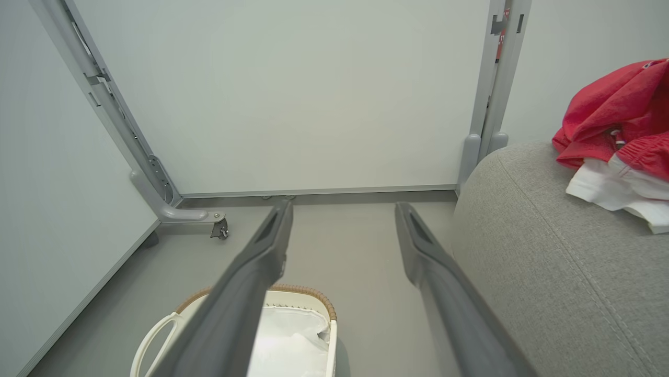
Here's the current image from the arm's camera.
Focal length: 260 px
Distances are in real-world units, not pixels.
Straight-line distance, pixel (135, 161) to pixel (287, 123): 0.453m.
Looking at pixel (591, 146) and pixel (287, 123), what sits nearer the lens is pixel (591, 146).
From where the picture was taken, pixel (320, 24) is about 0.575m away.
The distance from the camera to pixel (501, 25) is 0.539m.
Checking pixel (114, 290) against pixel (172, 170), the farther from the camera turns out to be pixel (172, 170).
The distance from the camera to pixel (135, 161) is 0.729m.
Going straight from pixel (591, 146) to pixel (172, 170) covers 1.016m.
